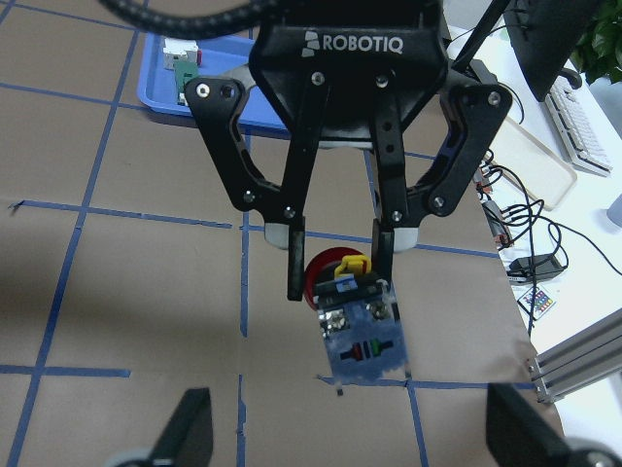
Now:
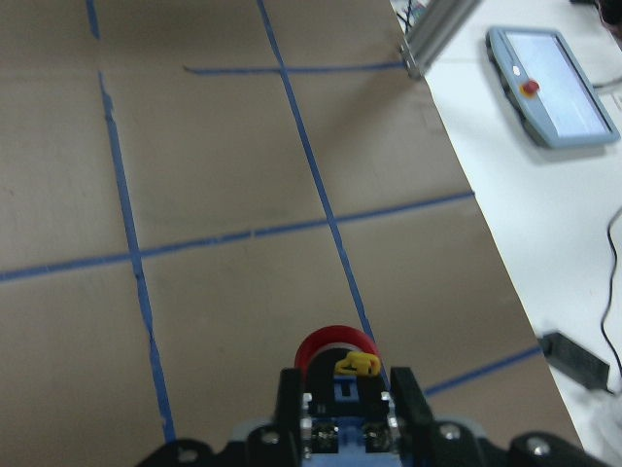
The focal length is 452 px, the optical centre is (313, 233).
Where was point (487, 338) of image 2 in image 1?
out of view
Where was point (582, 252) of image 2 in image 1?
out of view
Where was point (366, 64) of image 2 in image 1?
[494, 382]
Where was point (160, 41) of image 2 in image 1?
[299, 341]
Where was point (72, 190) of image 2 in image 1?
out of view
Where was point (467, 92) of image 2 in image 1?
[594, 404]
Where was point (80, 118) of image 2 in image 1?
[212, 427]
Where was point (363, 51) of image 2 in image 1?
[491, 365]
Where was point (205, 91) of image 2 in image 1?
[332, 404]
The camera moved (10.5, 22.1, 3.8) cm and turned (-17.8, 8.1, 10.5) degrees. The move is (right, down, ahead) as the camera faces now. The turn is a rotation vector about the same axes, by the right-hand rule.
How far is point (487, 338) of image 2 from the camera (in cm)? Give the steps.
Same point in image 1: out of view, so can't triangulate
Depth by eye ≈ 59.1 cm
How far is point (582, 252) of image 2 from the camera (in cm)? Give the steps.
Same point in image 1: out of view, so can't triangulate
Depth by eye ≈ 79.4 cm
